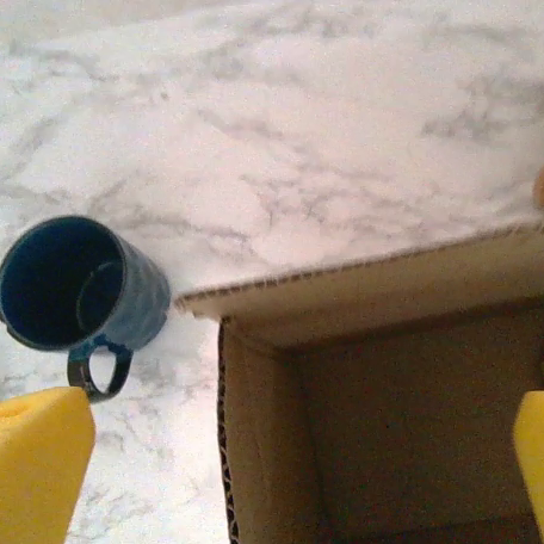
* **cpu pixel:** No cpu visible
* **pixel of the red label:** Not in frame
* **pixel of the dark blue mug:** x=80, y=285
